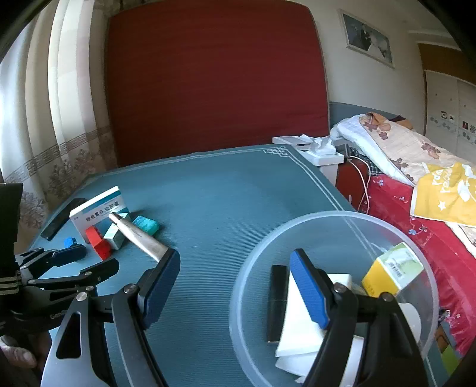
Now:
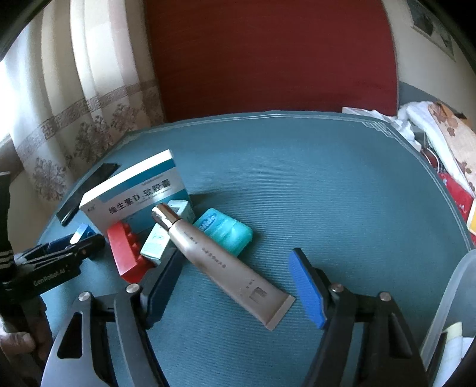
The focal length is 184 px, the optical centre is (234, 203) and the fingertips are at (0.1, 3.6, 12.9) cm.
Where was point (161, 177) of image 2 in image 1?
[113, 200]
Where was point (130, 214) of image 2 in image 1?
[98, 222]
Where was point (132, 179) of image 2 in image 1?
[99, 201]
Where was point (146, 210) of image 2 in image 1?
[106, 219]
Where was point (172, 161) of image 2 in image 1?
[119, 191]
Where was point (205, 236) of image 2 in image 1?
[135, 226]
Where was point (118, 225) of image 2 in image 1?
[91, 227]
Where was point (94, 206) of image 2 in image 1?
[78, 216]
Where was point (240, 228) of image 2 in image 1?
[151, 222]
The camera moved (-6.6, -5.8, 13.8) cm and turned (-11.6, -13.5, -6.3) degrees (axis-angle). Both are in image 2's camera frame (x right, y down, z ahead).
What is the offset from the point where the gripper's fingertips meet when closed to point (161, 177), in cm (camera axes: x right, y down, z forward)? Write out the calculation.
Same point in image 1: (113, 200)
Lens distortion: too large to triangulate
Depth by eye ≈ 16.0 cm
Right of the camera ≈ -6.8 cm
Down from the camera ≈ -2.4 cm
From the fingertips = (right, down, depth) − fingertips = (-6.8, -2.4, 16.0) − (0.1, 3.6, 12.9) = (-6.9, -6.0, 3.1) cm
Between the fingers? no
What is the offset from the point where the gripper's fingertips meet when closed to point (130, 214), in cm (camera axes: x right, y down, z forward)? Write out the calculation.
Same point in image 1: (98, 222)
Lens distortion: large, but it mostly cancels out here
Without the rotation = (98, 222) rotated by (11.6, 13.5, 6.3) degrees = (156, 173)
Shift in y = 173 − 214 = -41 px
Pixels from centre = 173 − 203 = -30 px
Depth = (focal length × move down − pixels from centre × move ahead) ÷ shift = (184 × (-5.8) − (-30) × 13.8) ÷ (-41) = (-1067.2 − (-414)) ÷ (-41) = -653.2 ÷ (-41) = 15.9 cm
Right of the camera ≈ -10.2 cm
Down from the camera ≈ 1.1 cm
From the fingertips = (right, down, depth) − fingertips = (-10.2, 1.1, 15.9) − (0.1, 3.6, 12.9) = (-10.3, -2.5, 3.0) cm
Between the fingers? no
